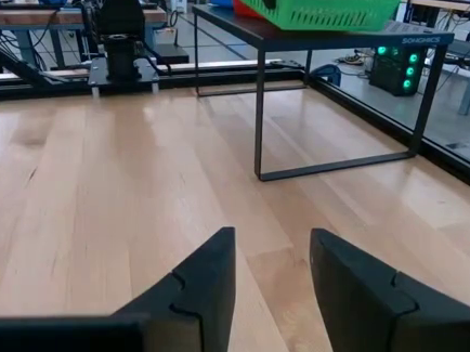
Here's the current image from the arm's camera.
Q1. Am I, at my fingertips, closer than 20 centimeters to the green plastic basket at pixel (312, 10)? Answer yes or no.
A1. no

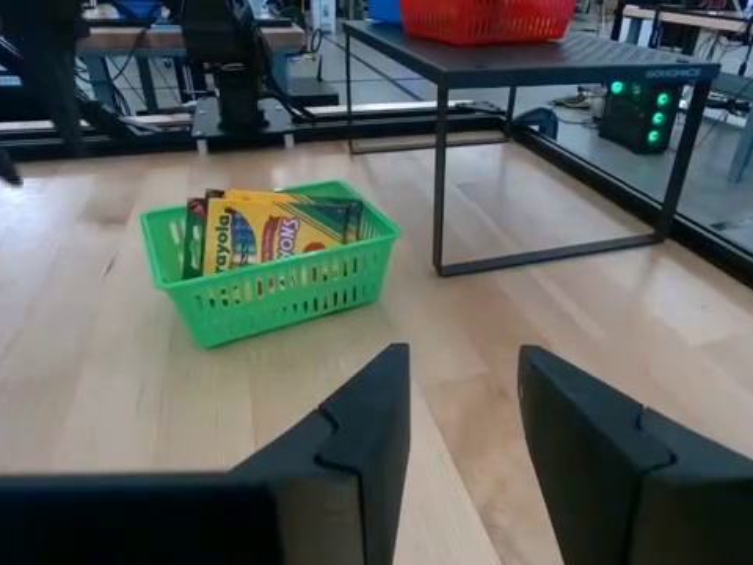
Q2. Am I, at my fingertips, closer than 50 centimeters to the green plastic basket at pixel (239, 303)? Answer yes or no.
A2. yes

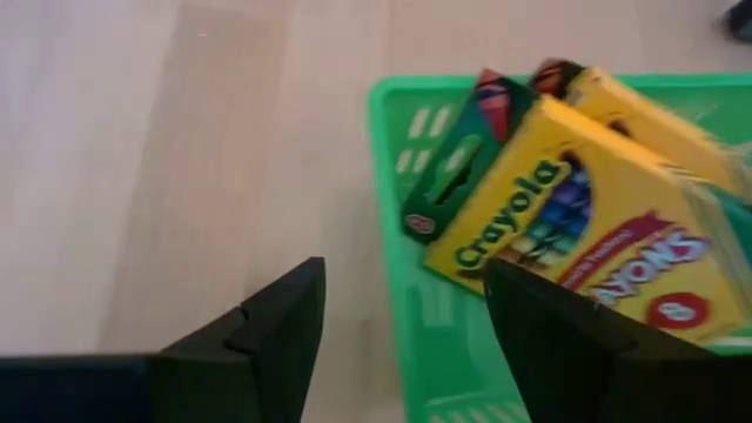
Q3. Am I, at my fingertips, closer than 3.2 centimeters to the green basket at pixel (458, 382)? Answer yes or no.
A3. no

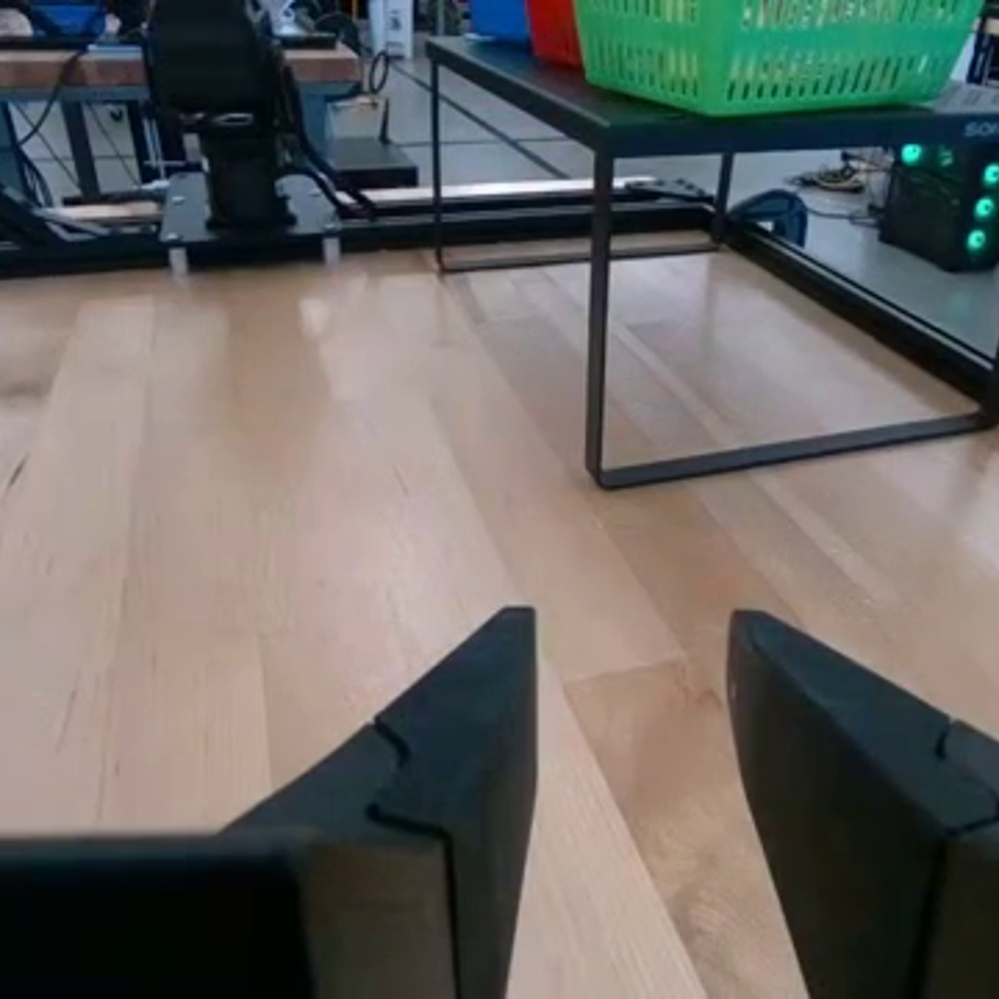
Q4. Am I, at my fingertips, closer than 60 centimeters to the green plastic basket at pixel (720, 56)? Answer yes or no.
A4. yes

